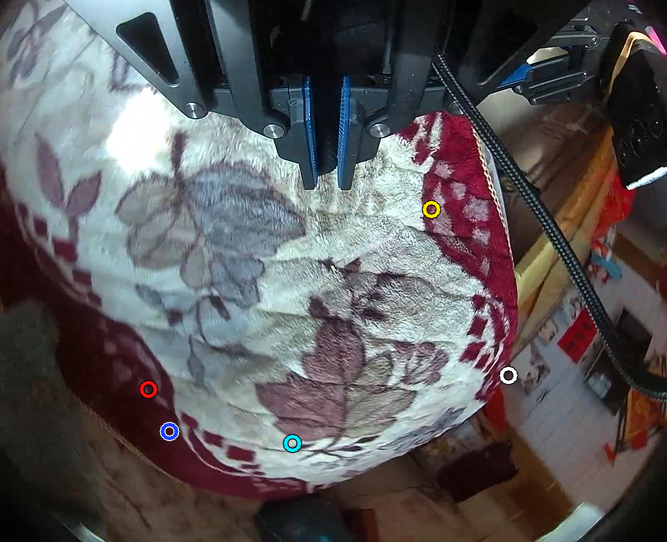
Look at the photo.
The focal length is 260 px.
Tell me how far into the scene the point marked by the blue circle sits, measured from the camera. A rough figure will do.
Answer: The point marked by the blue circle sits about 18 cm away.
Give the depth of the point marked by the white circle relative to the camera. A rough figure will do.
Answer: It's roughly 117 cm from the lens.
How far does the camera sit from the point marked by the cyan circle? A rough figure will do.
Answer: Approximately 20 cm.
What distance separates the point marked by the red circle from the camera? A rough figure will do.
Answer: Depth: 19 cm.
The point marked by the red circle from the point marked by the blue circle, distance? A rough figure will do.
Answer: It's about 5 cm.
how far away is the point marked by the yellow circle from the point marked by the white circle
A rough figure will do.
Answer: Around 163 cm.
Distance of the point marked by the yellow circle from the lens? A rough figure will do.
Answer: Roughly 22 cm from the viewpoint.
